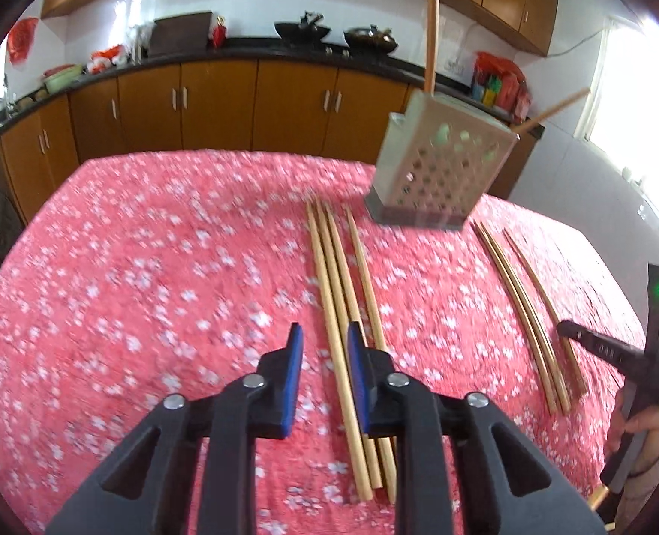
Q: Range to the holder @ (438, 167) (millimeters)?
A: 226 mm.
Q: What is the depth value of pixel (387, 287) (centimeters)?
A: 21.3 cm.
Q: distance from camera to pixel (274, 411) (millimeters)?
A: 66 mm.
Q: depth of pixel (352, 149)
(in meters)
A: 1.336 m.
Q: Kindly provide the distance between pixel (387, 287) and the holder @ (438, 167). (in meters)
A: 0.127 m.
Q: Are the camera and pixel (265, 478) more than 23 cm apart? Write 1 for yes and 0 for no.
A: 0
